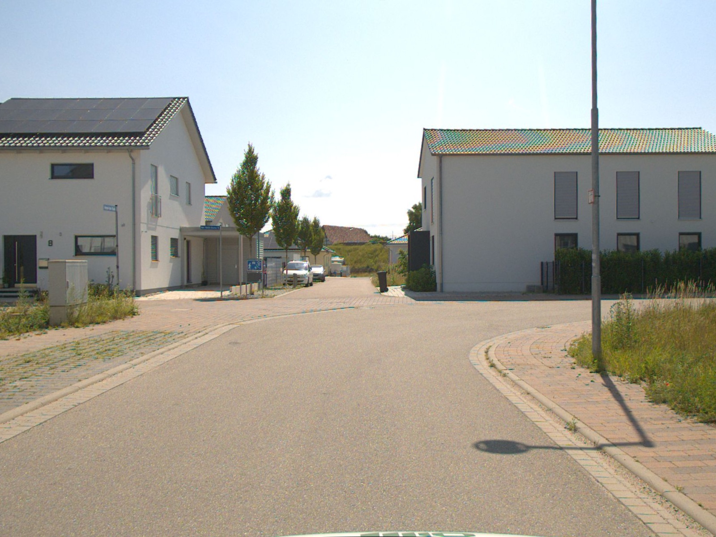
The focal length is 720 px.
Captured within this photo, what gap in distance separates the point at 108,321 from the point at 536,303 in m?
15.1

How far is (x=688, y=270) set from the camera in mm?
30171

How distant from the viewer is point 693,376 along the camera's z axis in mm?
7623

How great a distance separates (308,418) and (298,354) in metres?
5.10

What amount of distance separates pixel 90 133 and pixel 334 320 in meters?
17.6

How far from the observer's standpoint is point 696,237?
108 feet

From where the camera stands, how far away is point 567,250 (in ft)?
100

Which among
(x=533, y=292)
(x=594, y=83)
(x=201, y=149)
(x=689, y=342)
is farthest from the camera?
(x=201, y=149)

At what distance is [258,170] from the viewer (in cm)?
3278

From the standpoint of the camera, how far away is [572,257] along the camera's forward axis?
2998cm

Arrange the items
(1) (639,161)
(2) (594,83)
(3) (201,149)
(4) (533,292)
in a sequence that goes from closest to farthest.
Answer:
(2) (594,83), (4) (533,292), (1) (639,161), (3) (201,149)

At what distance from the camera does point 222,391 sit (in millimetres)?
8795

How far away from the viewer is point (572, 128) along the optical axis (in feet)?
121

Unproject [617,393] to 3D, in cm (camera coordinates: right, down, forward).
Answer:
(310, 143, 856)

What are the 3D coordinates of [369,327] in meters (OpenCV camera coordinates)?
(0.29, 1.38, 17.69)

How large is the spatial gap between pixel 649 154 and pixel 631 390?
26750 millimetres

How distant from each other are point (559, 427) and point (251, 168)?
27019 millimetres

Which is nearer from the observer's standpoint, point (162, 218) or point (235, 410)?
point (235, 410)

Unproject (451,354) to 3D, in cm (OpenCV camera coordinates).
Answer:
(167, 146, 1286)

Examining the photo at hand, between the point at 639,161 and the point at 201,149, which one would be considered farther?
the point at 201,149

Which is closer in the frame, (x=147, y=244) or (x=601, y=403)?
(x=601, y=403)

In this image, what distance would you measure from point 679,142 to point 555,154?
257 inches

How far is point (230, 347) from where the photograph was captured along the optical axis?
1323 centimetres
